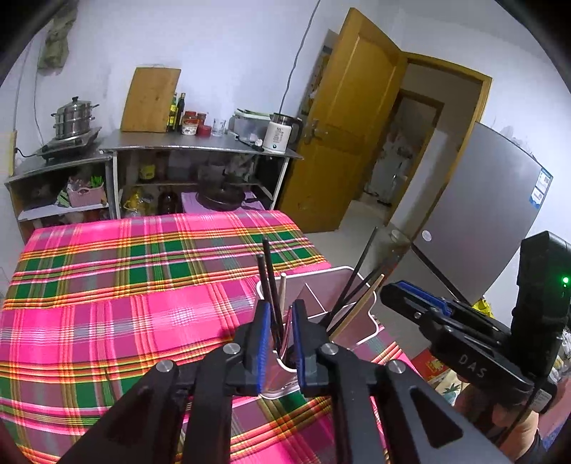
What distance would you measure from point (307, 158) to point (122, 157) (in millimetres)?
1239

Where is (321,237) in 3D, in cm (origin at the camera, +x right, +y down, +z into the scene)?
(36.3, -11.9, 207.4)

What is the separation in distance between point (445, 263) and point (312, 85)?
1.609m

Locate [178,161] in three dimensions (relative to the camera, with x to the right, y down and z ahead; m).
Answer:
(-0.682, -0.578, 1.241)

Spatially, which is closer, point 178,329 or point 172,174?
point 178,329

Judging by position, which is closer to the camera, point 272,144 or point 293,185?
point 272,144

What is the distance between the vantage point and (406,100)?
2426 millimetres

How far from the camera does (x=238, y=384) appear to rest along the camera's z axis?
0.064 metres

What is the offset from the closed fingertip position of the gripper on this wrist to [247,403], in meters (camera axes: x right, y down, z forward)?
(-0.045, 0.165, 0.102)

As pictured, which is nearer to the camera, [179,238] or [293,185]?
[179,238]

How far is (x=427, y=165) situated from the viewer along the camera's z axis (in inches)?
88.06

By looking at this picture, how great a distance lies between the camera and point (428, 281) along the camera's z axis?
3.089ft

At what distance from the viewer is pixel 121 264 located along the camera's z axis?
33.3 cm

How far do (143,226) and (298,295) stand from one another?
394 mm

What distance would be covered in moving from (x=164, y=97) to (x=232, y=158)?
65.0 cm

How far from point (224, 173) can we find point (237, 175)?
99 millimetres

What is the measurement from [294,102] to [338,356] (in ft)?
6.065

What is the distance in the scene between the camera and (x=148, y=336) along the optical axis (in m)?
0.256

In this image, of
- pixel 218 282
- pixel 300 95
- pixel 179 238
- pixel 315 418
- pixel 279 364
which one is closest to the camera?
pixel 279 364

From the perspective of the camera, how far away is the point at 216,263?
41.8 cm

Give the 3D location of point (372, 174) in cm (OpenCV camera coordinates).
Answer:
(149.5, -126.6, 330.4)

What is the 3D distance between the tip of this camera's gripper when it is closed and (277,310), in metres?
0.041

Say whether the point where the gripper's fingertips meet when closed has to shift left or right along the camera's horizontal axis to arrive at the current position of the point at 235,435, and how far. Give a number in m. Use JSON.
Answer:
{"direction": "left", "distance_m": 0.058}

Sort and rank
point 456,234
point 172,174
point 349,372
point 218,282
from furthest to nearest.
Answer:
point 172,174 > point 456,234 > point 218,282 > point 349,372

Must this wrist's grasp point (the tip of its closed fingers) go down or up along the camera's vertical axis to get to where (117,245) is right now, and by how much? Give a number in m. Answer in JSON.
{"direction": "up", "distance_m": 0.043}

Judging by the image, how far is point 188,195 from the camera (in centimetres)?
134.3

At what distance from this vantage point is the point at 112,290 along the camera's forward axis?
0.285 m
